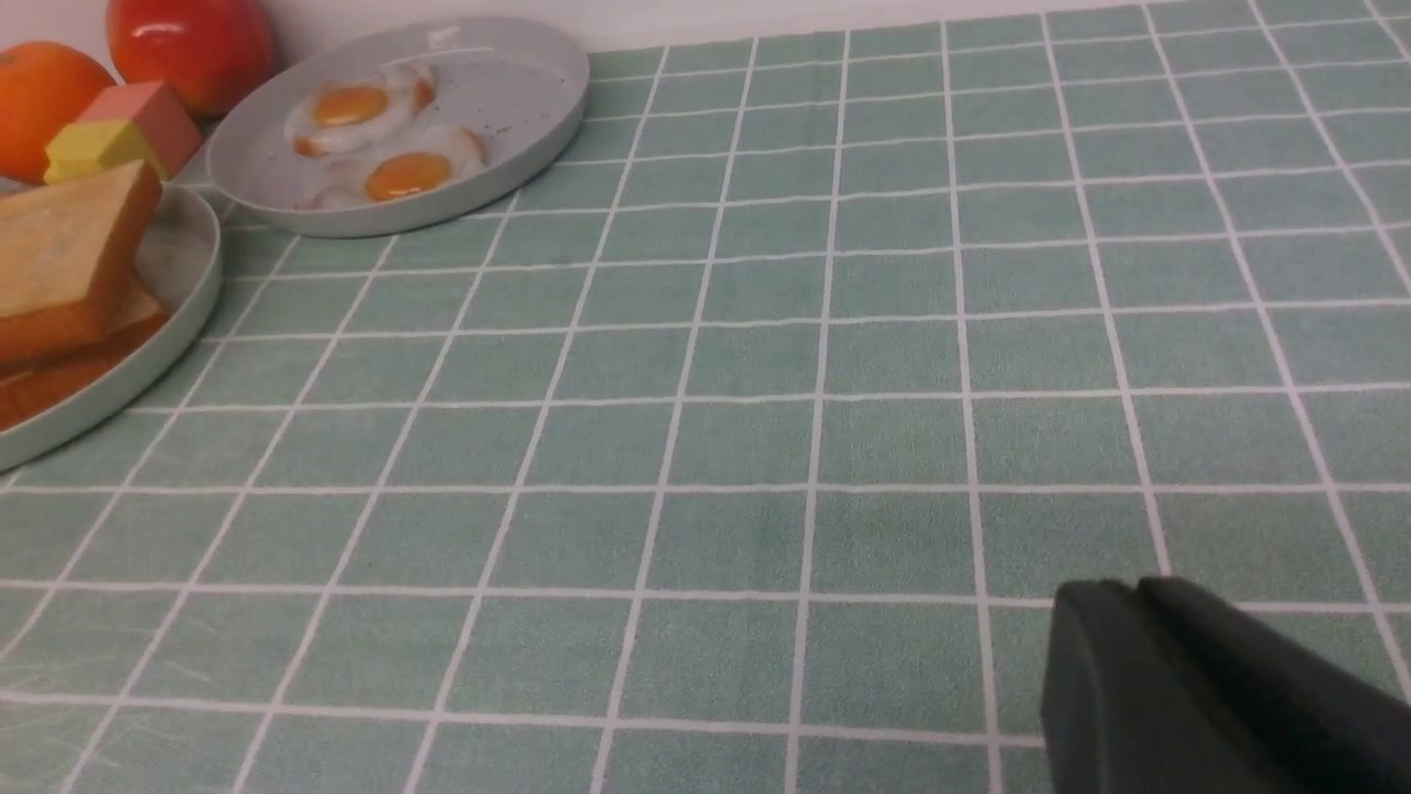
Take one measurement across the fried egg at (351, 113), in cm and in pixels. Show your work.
True size ≈ 7.9 cm
Opposite edges: (286, 133), (435, 89)
Apparent size = √((435 - 286)² + (133 - 89)²) = 155 px
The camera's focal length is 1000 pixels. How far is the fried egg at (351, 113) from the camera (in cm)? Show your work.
Depth = focal length × true size / apparent size = 1000 × 7.9 / 155 = 51.0 cm
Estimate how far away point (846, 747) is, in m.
0.246
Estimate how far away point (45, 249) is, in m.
0.382
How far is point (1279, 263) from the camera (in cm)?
35.0
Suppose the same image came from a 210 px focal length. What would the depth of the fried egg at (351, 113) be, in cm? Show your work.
Depth = focal length × true size / apparent size = 210 × 7.9 / 155 = 10.7 cm
